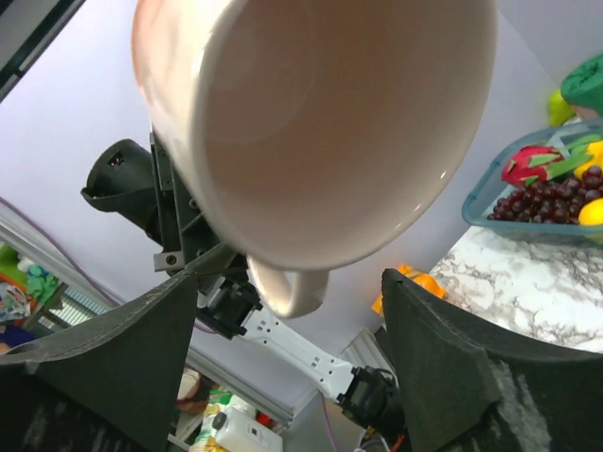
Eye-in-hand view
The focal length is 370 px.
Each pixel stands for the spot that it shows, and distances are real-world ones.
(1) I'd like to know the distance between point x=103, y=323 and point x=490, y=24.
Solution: Around 12.0 centimeters
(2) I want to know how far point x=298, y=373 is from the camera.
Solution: Around 93.2 centimeters
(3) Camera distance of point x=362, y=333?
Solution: Around 92.8 centimeters
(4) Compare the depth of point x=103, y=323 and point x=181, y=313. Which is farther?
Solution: Point x=181, y=313
